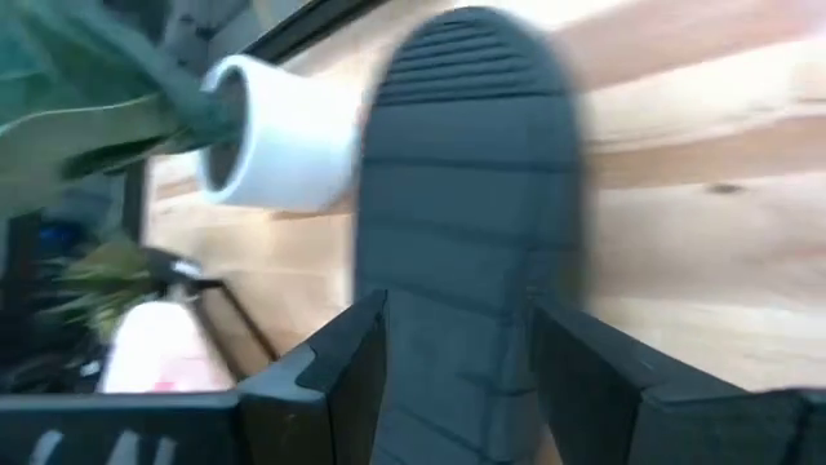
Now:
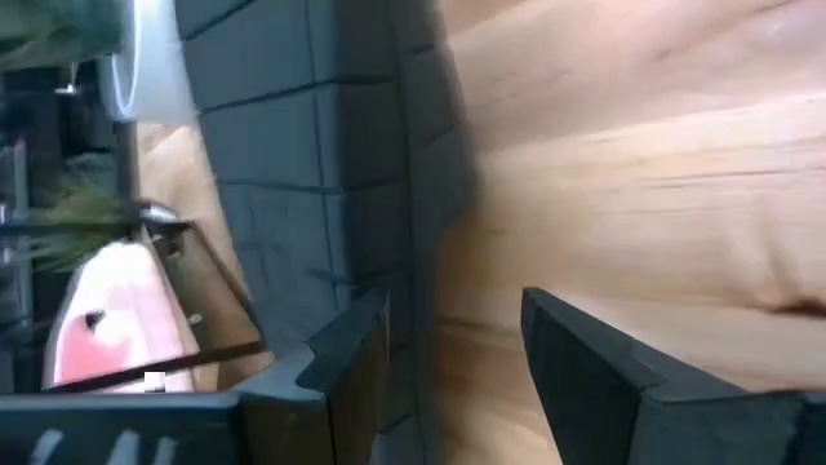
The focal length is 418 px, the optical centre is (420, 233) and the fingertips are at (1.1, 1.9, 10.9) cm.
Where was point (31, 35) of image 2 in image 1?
[160, 136]
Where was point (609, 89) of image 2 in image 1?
[712, 274]
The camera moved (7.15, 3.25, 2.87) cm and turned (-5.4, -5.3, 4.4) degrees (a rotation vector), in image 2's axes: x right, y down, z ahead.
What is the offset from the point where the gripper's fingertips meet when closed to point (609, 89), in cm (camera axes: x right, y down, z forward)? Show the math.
In image 1: (712, 274)
Lens distortion: small
With the camera's turn undone = (712, 274) rotated by (5.4, 5.3, -4.4) degrees = (774, 210)
Parallax in x = 774 - 609 = 165 px
Pixels from centre = 774 - 420 = 354 px
Depth = (focal length · move right - pixels from centre · move ahead) / parallax = (418 · 7.15 - 354 · 2.87) / 165 = (2988.7 - 1015.98) / 165 = 1972.72 / 165 = 12.0 cm
Right of the camera = (x - centre x) · depth / focal length = (609 - 420) · 12.0 / 418 = 5.4 cm
Down from the camera = (y - centre y) · depth / focal length = (89 - 233) · 12.0 / 418 = -4.1 cm
Offset = (right, down, depth) - fingertips = (5.4, -4.1, 12.0) - (1.1, 1.9, 10.9) = (4.3, -6.0, 1.1) cm
Would the fingertips close on that exact spot? no
